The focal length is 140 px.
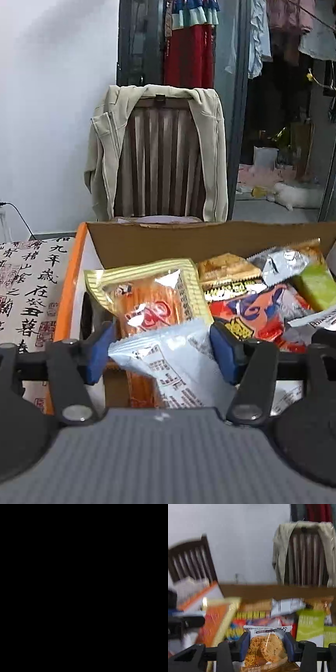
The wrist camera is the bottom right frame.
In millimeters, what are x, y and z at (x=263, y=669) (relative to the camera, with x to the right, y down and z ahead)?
(8, 66, 100)

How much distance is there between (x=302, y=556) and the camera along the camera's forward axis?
1.037 m

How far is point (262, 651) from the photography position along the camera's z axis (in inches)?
4.46

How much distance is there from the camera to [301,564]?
106.0 cm

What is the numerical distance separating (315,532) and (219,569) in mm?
873

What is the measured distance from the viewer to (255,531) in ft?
5.156

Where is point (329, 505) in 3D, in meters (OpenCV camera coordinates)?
(0.602, -0.704, 0.874)

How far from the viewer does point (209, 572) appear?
1072 millimetres

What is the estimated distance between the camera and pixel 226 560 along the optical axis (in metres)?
1.343

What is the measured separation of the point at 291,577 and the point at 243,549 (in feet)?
2.512

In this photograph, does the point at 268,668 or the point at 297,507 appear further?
the point at 297,507

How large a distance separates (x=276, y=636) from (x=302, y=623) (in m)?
0.108

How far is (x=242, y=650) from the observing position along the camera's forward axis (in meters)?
0.093

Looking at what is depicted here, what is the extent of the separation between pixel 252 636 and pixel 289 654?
43mm

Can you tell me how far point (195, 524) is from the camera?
925 mm

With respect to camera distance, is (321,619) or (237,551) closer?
(321,619)

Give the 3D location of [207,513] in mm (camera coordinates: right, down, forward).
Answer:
(-390, -639, 1022)

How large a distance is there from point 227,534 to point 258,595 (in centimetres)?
117.4

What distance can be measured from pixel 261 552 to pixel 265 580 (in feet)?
1.232

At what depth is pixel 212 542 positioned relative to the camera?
112.6cm

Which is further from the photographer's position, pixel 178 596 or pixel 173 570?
pixel 173 570

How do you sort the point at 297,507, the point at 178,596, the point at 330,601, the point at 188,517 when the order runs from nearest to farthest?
the point at 330,601 < the point at 178,596 < the point at 188,517 < the point at 297,507

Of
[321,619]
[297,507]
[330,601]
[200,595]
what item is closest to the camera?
[321,619]
